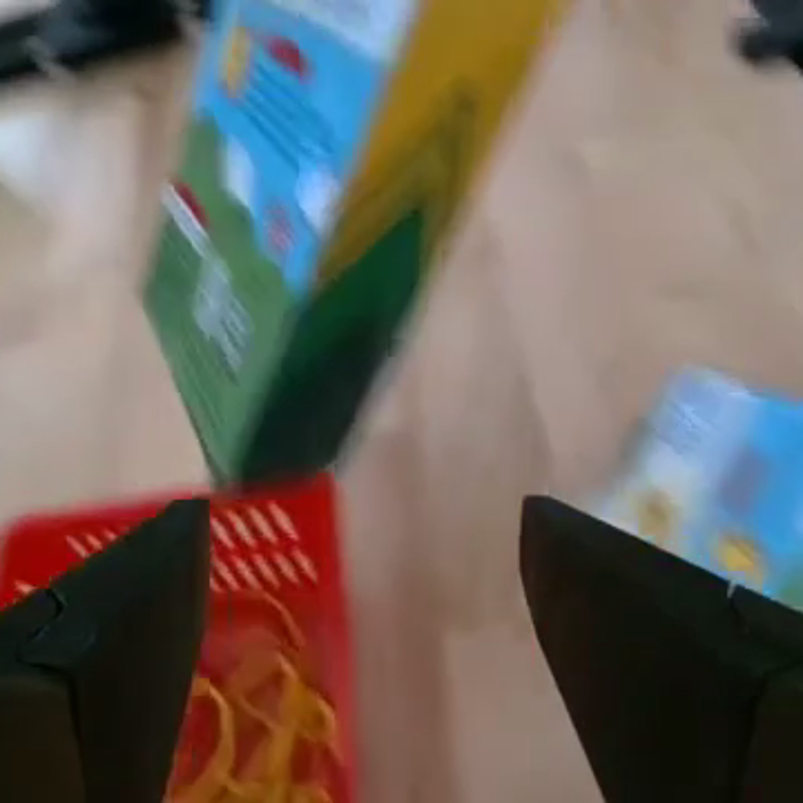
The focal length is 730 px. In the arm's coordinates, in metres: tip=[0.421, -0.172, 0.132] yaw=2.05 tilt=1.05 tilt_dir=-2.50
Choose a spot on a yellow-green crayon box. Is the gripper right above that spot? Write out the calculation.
Yellow-green crayon box: at (355, 90)
Spot straight below the gripper: (471, 754)
Offset right in the picture ≈ 0.009 m (measured parallel to the ground, though from here the point appears left of the landing spot)
Offset up in the picture ≈ 0.050 m
Picture right, in the arm's axes = (cos(yaw), sin(yaw)) = (cos(2.05), sin(2.05)) = (-0.461, 0.887)
Picture up, in the arm's axes = (-sin(yaw), cos(yaw)) = (-0.887, -0.461)
Move = offset right × picture right + offset up × picture up = 0.009 × (-0.461, 0.887) + 0.050 × (-0.887, -0.461) = (-0.048, -0.015) m
New position = tip + move = (0.421, -0.172) + (-0.048, -0.015) = (0.373, -0.187) m
Distance to move = √((-0.048)² + (-0.015)²) = 0.050 m
Lined up (within 0.02 m)? 0.050 ≥ 0.02, so no
